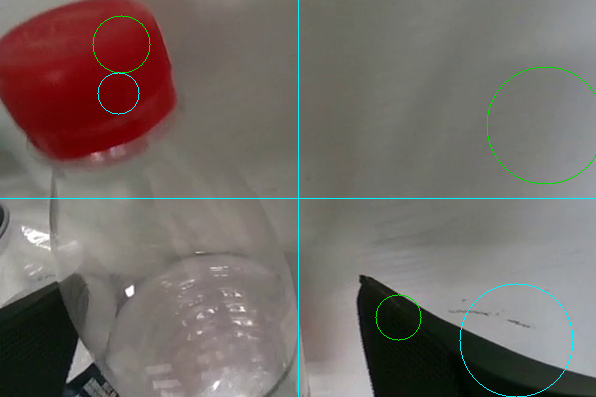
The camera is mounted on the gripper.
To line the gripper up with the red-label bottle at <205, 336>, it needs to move 0.3 cm left.
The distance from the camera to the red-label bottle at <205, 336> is 12.6 cm.
